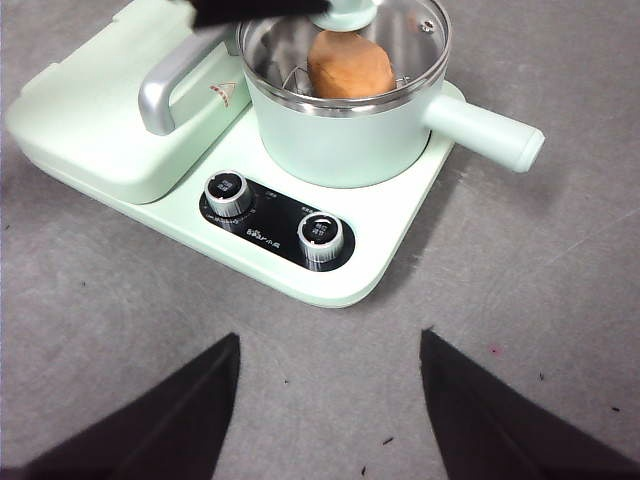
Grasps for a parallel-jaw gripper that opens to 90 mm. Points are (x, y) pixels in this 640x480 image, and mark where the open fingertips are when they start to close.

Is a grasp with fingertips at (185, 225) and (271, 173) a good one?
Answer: No

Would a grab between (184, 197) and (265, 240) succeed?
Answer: No

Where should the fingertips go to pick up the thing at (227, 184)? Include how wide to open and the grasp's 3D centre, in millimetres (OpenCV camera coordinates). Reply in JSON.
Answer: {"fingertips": [[220, 162], [240, 238]], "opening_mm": 81, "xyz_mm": [-79, -32, 363]}

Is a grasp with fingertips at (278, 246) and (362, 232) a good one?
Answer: Yes

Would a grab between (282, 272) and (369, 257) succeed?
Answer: No

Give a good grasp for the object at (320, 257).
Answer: [[285, 243], [357, 238]]

